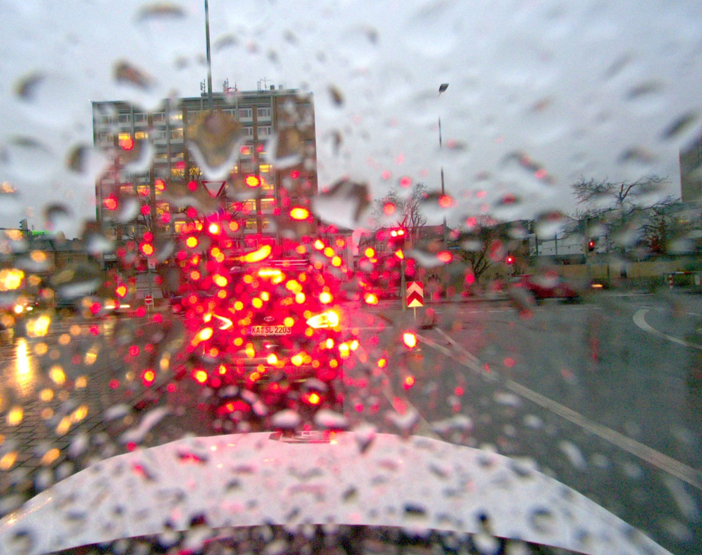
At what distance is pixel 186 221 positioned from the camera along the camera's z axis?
12.0 metres

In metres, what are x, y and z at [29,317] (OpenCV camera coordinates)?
(-13.14, 1.63, 14.92)

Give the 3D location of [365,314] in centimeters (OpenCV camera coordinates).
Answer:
(36, 113, 1296)

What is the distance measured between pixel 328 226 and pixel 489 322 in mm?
6773

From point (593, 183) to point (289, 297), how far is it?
52726 mm

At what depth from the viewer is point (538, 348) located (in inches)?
347

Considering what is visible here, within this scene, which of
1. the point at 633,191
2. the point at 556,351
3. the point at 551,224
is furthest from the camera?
the point at 551,224

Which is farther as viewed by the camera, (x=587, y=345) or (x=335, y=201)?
(x=335, y=201)

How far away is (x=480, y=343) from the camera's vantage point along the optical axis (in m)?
12.5

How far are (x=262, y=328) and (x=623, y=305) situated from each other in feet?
52.4

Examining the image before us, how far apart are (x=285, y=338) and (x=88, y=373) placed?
4064mm

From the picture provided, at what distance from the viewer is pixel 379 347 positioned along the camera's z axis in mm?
12779

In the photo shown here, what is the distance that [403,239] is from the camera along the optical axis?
12.8m

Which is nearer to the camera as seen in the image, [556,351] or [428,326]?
[556,351]

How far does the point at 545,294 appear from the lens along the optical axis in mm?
21889

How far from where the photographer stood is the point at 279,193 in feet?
41.9

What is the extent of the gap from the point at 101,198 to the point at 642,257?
8793 cm

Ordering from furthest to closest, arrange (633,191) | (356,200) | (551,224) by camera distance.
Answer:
1. (551,224)
2. (633,191)
3. (356,200)

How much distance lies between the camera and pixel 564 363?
24.5ft

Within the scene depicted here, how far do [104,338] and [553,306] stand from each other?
26.1 metres

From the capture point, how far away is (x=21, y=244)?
157 feet

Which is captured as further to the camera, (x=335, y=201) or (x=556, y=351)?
(x=335, y=201)

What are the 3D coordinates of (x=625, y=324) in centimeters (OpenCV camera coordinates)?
(746, 127, 1241)
